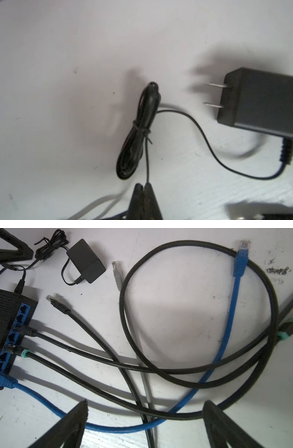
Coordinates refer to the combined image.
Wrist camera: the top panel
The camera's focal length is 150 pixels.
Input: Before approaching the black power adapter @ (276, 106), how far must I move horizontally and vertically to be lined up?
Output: Right: 3.2 in and up: 1.8 in
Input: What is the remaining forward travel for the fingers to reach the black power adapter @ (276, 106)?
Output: About 0.7 in
